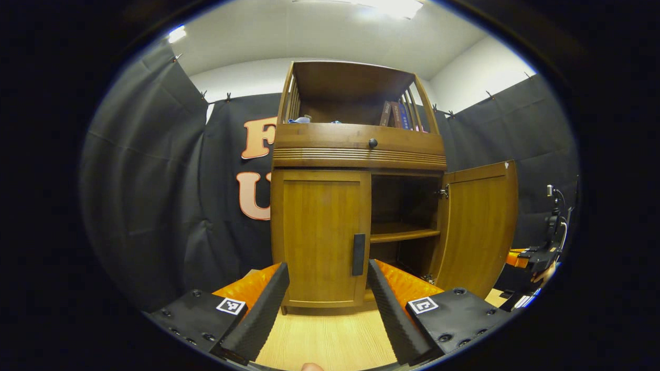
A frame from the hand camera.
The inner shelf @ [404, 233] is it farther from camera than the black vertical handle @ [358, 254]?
yes
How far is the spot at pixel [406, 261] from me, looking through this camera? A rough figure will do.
28 in
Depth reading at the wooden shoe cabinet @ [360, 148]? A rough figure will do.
19 in
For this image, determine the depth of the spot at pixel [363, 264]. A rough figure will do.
17 in
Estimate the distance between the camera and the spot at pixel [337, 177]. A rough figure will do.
18 in
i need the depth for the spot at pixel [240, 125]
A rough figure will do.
39 in
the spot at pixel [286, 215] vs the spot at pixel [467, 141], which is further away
the spot at pixel [467, 141]
